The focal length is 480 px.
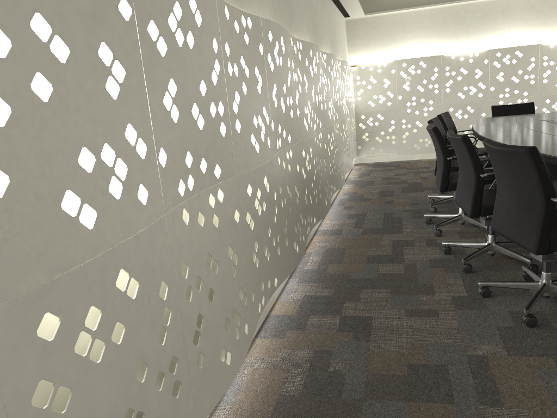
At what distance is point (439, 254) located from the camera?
300 cm

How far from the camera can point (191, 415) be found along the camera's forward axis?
4.53 ft

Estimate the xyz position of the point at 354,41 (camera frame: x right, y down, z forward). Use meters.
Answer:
(1.07, -2.36, 6.81)

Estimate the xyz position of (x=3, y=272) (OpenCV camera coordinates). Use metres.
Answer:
(-0.43, 0.10, 0.75)

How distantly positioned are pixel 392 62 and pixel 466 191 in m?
4.43

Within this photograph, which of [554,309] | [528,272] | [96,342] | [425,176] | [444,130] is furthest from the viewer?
[425,176]

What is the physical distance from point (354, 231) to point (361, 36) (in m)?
4.09

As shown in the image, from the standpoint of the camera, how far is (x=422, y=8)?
639 cm

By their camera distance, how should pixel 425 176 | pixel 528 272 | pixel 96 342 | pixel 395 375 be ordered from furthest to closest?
pixel 425 176 → pixel 528 272 → pixel 395 375 → pixel 96 342

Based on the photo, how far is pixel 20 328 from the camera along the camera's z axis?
0.77 meters

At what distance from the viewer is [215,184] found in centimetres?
167

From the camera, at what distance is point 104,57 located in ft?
3.74

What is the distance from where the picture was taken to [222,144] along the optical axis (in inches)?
67.9

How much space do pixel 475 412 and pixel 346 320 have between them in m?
0.78

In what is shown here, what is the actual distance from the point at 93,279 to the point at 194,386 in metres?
0.61

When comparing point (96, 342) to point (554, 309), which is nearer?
point (96, 342)

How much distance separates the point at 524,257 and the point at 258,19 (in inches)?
72.4

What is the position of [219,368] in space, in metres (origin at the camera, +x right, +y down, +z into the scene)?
(-0.19, 0.51, 1.56)

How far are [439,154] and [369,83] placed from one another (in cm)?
372

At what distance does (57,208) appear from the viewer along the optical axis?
86cm

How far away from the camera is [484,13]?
6346 mm

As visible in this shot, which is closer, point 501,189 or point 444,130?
point 501,189

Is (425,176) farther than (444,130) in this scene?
Yes
